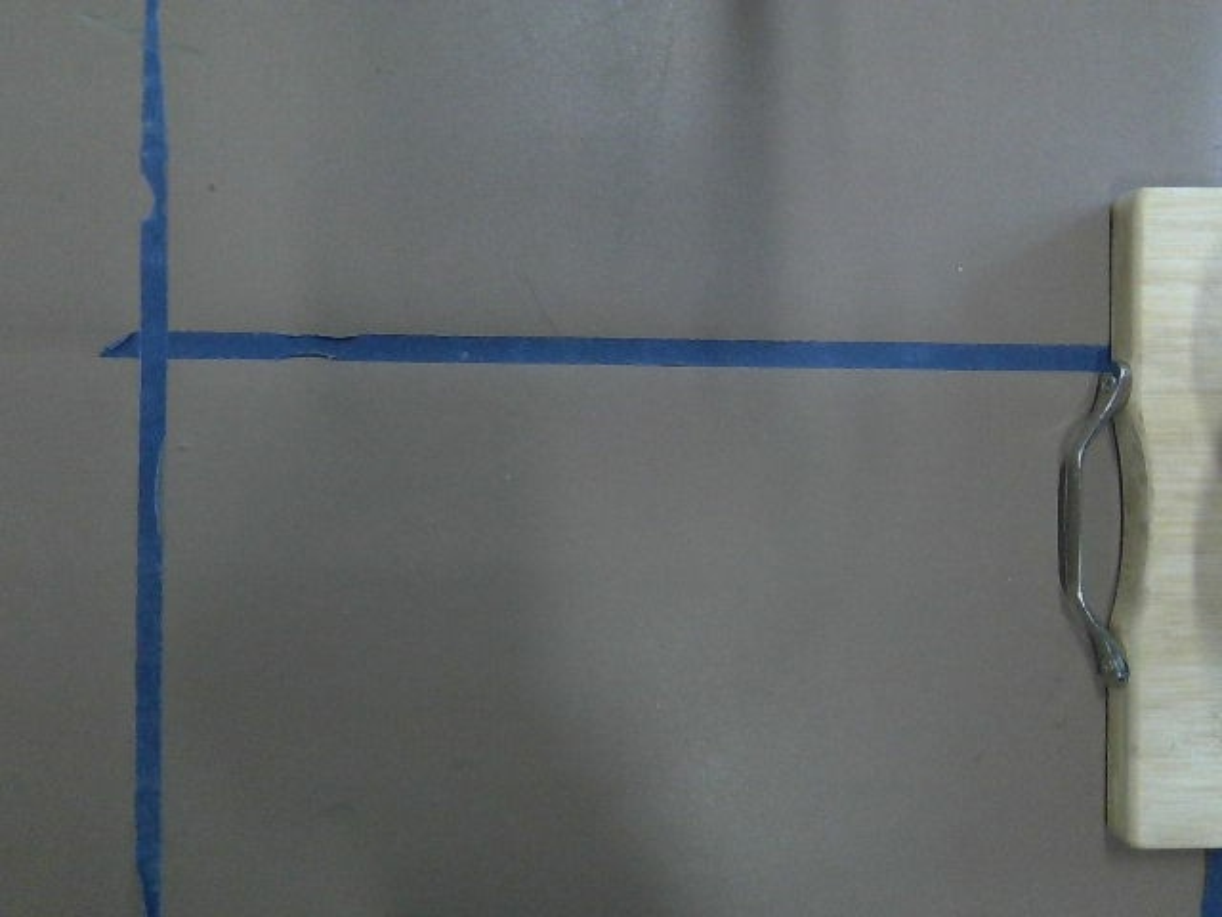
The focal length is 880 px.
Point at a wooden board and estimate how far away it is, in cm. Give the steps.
Location: (1165, 717)
Edge pixels: (1164, 190), (1164, 847)
Size in the image = 847 - 190 = 657 px
Physical size: about 23.7 cm
Distance = focal length * physical size / size in the image = 880 * 23.7 / 657 = 31.7 cm
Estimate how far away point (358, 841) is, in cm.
33.0
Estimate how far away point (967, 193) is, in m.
0.329
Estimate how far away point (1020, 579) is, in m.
0.332
